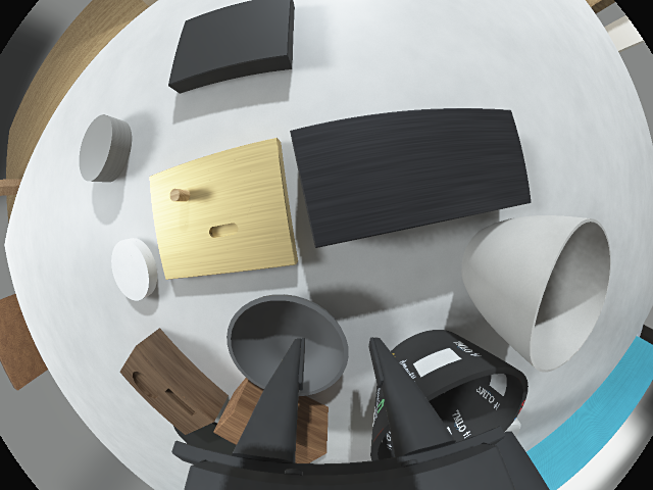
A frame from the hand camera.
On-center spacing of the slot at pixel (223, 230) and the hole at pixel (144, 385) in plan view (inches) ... 6.5
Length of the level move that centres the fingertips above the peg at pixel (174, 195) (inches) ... 5.1
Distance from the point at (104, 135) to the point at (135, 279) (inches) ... 5.0
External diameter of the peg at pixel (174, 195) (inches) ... 0.3
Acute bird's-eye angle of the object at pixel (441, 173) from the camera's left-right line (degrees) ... 12
